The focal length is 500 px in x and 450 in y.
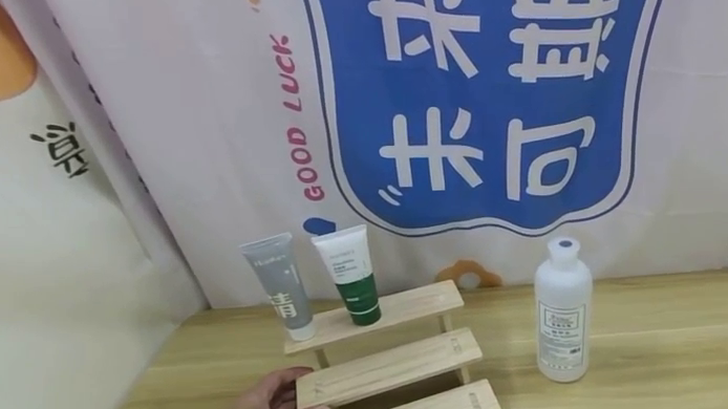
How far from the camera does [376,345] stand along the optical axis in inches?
24.02

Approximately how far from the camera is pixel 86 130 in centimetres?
69.9

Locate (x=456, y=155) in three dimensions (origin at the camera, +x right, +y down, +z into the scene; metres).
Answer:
(0.116, -0.070, 0.634)

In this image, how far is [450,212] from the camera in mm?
680

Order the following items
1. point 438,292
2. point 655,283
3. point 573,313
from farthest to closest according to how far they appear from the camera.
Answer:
1. point 655,283
2. point 438,292
3. point 573,313

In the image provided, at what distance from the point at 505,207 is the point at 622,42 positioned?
268mm

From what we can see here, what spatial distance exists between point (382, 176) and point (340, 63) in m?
0.16

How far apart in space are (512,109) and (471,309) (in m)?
0.33

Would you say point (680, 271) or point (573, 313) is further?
point (680, 271)

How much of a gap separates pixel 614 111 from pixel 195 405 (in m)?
0.65

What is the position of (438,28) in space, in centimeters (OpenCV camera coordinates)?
(7.8, -20.6, 53.3)

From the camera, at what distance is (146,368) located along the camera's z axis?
0.77 m

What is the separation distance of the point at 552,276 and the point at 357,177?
11.42 inches

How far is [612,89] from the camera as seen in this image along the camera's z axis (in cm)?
56.0

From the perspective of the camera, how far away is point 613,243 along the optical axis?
67.9cm

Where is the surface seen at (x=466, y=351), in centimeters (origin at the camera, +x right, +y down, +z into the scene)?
(11.2, 18.3, 55.0)

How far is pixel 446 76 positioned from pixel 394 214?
8.40 inches

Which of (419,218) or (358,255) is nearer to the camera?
(358,255)

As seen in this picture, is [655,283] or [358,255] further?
[655,283]

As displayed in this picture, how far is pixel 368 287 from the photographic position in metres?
0.55

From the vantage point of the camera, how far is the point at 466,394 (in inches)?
21.40

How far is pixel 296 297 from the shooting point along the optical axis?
0.55 meters

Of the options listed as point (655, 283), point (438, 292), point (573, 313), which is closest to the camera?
point (573, 313)
